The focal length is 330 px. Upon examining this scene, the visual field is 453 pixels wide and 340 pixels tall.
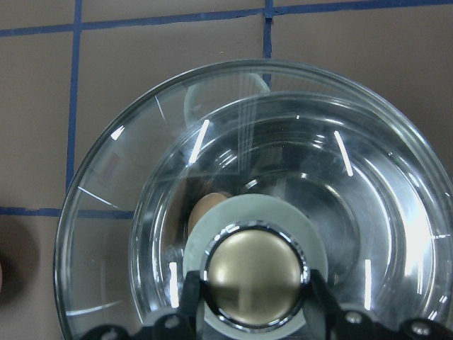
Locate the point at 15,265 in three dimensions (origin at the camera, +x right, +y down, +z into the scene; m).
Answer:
(-0.264, 0.119, 0.406)

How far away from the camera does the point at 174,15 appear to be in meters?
0.390

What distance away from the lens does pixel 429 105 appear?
33.9cm

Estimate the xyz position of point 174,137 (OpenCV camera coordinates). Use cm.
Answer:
(-3.9, -2.3, 23.9)

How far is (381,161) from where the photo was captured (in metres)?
0.220

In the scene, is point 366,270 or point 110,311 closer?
point 110,311

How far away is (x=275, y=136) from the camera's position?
0.821 feet

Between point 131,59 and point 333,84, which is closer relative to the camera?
point 333,84

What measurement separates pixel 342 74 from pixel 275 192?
0.168m

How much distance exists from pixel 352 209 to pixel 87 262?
19.9 cm

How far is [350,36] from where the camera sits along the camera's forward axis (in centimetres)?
35.6

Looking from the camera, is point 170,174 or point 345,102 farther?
point 170,174

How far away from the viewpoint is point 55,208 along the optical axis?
1.316 ft

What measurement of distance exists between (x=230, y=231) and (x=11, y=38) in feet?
1.448

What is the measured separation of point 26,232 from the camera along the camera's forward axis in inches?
15.98

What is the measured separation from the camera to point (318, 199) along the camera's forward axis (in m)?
0.272

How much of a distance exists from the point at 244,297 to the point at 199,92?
13.3 centimetres

